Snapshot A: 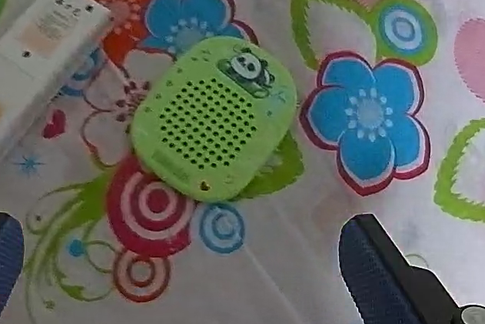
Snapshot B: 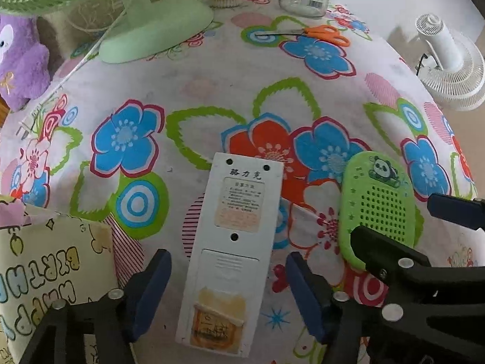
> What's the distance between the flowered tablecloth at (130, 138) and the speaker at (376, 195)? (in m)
0.201 metres
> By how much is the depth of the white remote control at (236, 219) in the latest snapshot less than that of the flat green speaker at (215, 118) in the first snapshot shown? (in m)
0.138 metres
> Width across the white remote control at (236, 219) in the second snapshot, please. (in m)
0.043 metres
